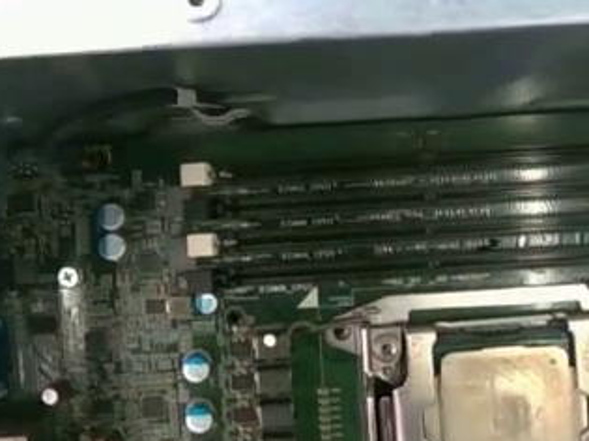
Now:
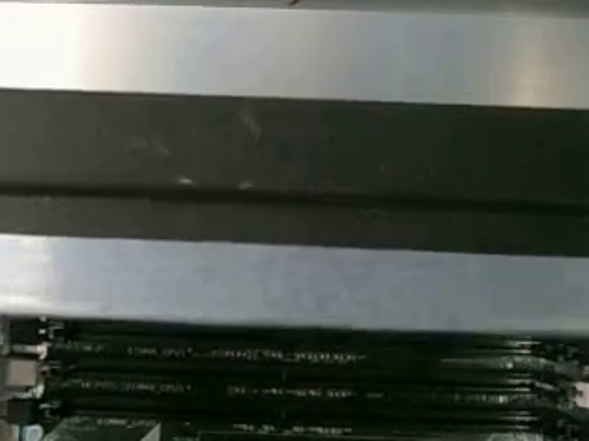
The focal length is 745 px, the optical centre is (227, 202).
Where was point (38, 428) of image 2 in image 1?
[212, 298]
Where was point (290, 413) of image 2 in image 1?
[434, 265]
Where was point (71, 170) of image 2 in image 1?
out of view
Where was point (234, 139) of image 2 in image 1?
out of view
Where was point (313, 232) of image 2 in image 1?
out of view
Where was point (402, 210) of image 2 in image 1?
out of view
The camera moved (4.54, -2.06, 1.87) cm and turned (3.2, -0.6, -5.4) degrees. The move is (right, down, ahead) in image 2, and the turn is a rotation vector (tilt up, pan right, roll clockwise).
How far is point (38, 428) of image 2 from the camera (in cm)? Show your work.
Same point in image 1: (212, 298)
Lens distortion: small
Without the rotation = (212, 298) rotated by (-3.2, 0.6, 5.4) degrees = (209, 339)
Disparity in x = 209 - 38 = 171 px
Pixels from centre = 209 - 227 = -18 px
Depth = (focal length * move right - pixels from centre * move ahead) / disparity = (745 * 4.54 - (-18) * 1.87) / 171 = (3382.3 - (-33.66)) / 171 = 3415.96 / 171 = 20.0 cm
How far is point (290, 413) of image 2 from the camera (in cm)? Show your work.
Same point in image 1: (434, 265)
Lens distortion: small
Without the rotation = (434, 265) rotated by (-3.2, 0.6, 5.4) degrees = (435, 327)
Disparity in x = 435 - 290 = 145 px
Pixels from centre = 435 - 227 = 208 px
Depth = (focal length * move right - pixels from centre * move ahead) / disparity = (745 * 4.54 - 208 * 1.87) / 145 = (3382.3 - 388.96) / 145 = 2993.34 / 145 = 20.6 cm
